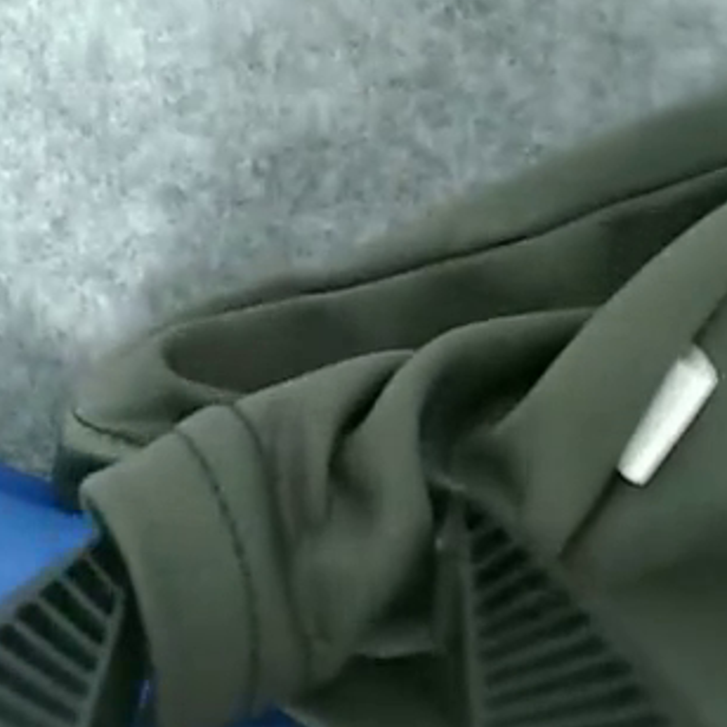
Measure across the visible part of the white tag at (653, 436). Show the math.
Physical size ~ 1.8 cm
Endpoints: (625, 479), (707, 358)
Size in the image = sqrt((707 - 625)**2 + (479 - 358)**2) = 146 px
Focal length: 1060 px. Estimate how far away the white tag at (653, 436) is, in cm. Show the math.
Depth = focal length * physical size / size in the image = 1060 * 1.8 / 146 = 13.1 cm
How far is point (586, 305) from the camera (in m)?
0.143
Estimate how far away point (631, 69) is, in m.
0.152
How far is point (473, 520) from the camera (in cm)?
12.5
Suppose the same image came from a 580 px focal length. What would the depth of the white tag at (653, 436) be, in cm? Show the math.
Depth = focal length * physical size / size in the image = 580 * 1.8 / 146 = 7.2 cm
